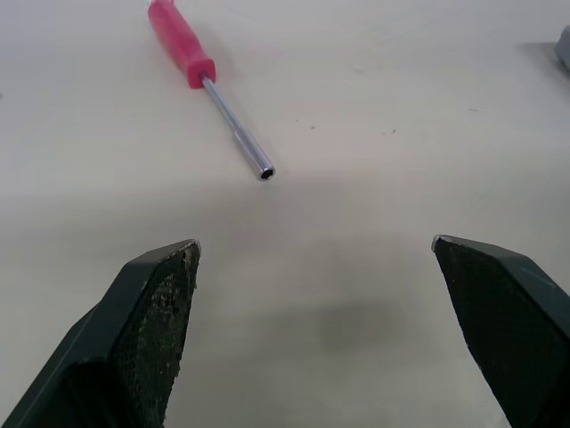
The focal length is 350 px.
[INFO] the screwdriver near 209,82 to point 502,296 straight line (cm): 17.8
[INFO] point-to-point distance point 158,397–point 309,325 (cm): 6.2
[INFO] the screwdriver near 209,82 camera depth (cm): 19.7
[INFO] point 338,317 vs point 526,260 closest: point 526,260
